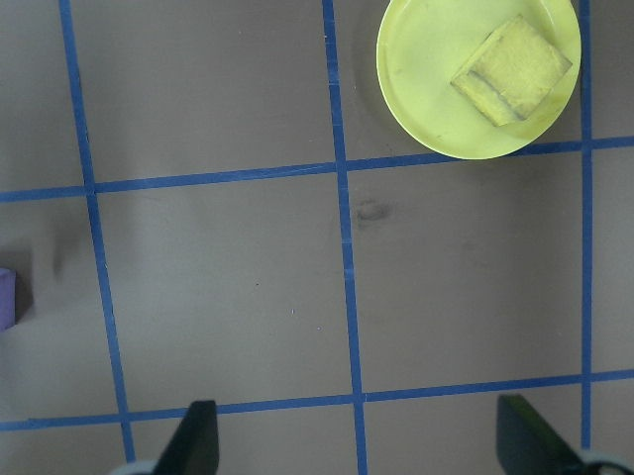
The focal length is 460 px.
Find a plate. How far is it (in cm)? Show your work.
Pixel: (426, 88)
Endpoints: (378, 80), (577, 80)
Size in pixels = 577 - 378 = 199 px
Physical size ≈ 17.7 cm
Distance from the camera = focal length * physical size / size in pixels = 460 * 17.7 / 199 = 40.9 cm
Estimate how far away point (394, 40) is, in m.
0.416
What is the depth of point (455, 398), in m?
0.473
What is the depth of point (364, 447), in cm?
48.0
